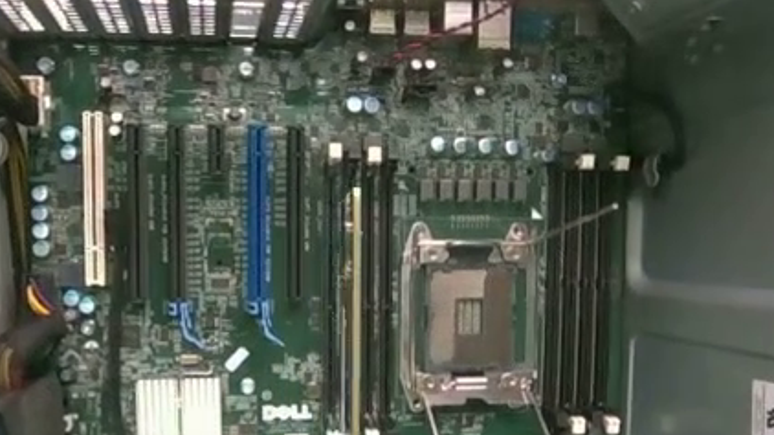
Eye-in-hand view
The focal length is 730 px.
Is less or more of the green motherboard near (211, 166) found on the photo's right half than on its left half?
Less.

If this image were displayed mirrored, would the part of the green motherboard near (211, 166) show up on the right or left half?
Right.

